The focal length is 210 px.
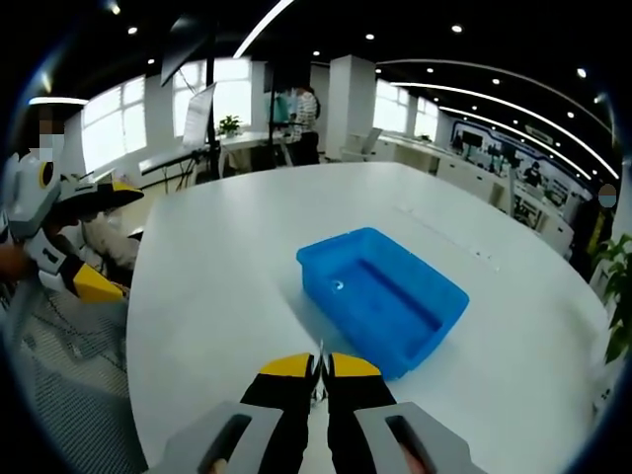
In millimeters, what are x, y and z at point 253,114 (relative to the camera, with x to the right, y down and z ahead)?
(-1356, -2888, 3506)

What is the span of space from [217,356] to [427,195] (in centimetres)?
70.2

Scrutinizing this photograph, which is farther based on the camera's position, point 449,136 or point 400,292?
point 449,136

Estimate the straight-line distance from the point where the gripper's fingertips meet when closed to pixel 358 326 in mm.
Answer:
57

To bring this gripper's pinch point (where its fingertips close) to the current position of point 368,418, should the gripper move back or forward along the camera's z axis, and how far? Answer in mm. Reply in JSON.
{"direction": "back", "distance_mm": 79}

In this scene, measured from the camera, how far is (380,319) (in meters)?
0.221

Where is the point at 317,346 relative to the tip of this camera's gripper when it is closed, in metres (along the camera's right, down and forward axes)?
(-0.005, 0.032, 0.069)

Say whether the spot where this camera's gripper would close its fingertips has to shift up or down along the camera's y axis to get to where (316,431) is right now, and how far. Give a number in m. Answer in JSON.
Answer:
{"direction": "down", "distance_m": 0.083}

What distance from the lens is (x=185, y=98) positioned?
2.547m

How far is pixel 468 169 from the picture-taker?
1837mm

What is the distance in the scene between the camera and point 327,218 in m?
0.414

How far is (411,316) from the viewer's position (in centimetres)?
22.4

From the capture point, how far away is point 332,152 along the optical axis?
4.041 meters

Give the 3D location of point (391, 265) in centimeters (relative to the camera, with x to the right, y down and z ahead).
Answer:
(9.6, 1.6, 26.3)

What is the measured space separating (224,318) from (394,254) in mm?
220

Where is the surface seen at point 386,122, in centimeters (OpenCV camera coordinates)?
(178.4, -340.2, 450.9)

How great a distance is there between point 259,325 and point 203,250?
0.179 m

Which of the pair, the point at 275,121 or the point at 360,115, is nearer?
the point at 275,121

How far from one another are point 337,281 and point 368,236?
3.02 inches

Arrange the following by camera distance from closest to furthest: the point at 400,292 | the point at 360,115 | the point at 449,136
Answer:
the point at 400,292 < the point at 360,115 < the point at 449,136

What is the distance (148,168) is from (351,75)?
396.0cm

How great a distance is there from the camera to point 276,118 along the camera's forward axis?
1.487 meters

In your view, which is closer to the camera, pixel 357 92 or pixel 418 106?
pixel 357 92

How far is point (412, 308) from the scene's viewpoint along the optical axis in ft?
0.766

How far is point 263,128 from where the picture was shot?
3.783 m

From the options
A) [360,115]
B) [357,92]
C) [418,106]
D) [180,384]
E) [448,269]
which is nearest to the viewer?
[180,384]

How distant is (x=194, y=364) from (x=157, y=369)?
0.047 meters
